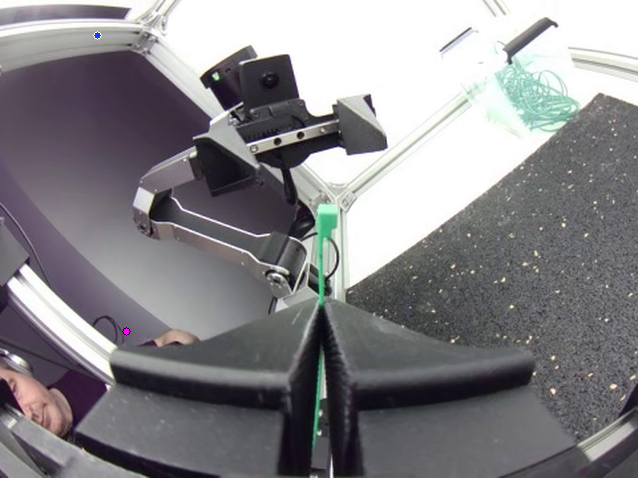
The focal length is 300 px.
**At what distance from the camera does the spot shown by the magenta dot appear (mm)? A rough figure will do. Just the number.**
1149

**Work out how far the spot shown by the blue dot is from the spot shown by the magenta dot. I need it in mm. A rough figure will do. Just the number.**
1208

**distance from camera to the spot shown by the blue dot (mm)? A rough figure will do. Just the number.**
421

